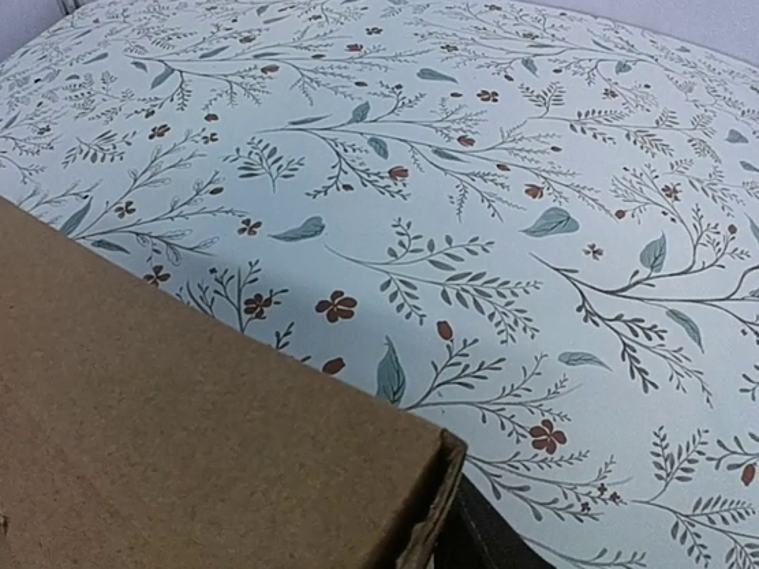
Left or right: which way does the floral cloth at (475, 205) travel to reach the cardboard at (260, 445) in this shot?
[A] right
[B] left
B
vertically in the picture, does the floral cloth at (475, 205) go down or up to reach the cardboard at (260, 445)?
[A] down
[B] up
A
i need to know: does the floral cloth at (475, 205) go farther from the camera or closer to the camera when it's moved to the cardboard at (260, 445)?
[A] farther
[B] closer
B
